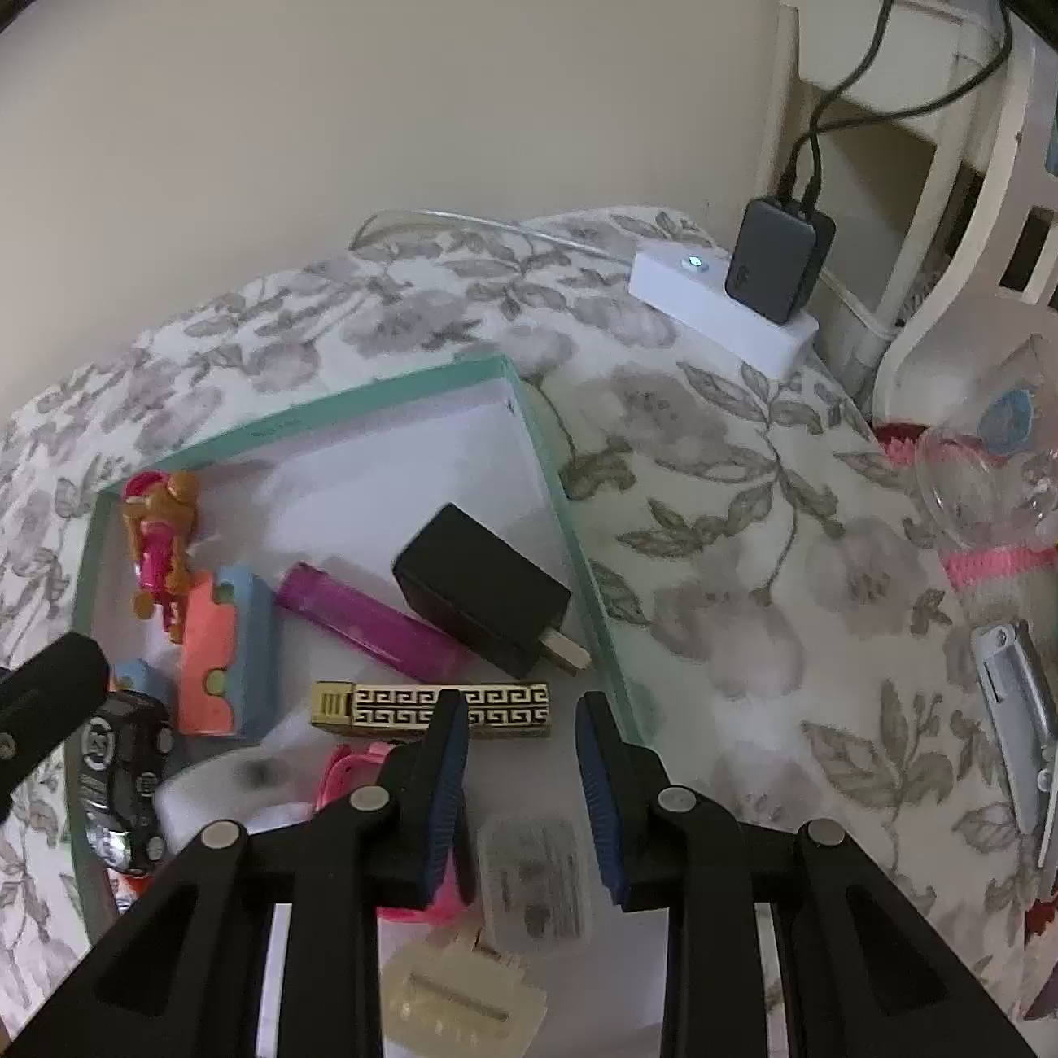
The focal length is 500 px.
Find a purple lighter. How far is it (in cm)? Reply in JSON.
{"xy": [369, 623], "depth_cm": 17.9}
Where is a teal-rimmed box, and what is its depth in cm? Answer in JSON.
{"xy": [312, 413], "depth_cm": 21.4}
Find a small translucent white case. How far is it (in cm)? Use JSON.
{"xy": [536, 884], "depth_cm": 11.1}
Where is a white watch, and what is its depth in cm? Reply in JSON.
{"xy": [223, 786], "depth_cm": 12.2}
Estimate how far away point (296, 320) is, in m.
0.290
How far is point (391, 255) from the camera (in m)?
0.320
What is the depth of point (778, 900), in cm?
6.1
